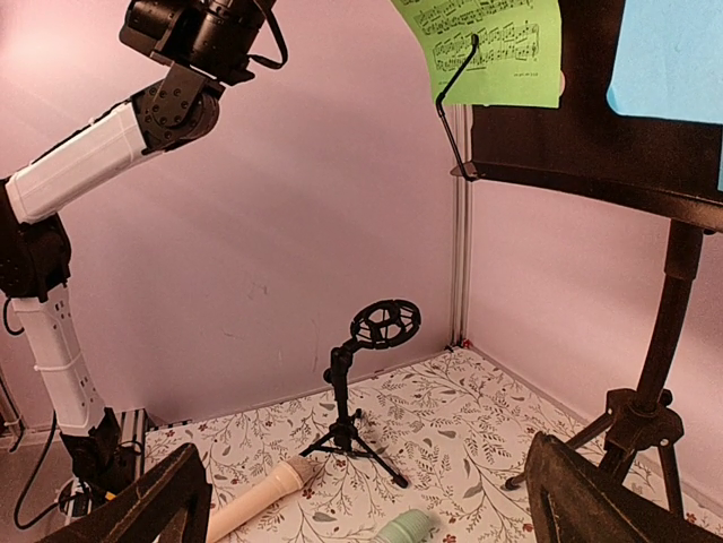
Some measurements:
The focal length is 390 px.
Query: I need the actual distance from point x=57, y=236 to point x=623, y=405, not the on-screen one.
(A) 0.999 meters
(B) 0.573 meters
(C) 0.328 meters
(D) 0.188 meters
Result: (B) 0.573 meters
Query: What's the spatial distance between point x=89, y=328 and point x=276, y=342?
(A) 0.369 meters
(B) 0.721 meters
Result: (A) 0.369 meters
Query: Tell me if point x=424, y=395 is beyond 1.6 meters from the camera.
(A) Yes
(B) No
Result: (B) No
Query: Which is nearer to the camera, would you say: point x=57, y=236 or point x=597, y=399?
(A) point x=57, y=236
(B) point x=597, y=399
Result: (A) point x=57, y=236
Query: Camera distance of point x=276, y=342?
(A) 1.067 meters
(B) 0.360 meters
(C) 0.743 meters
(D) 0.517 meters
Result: (C) 0.743 meters
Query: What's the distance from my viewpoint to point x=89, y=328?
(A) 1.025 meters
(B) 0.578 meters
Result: (B) 0.578 meters
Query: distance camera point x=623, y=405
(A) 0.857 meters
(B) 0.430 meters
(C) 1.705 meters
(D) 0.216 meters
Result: (D) 0.216 meters
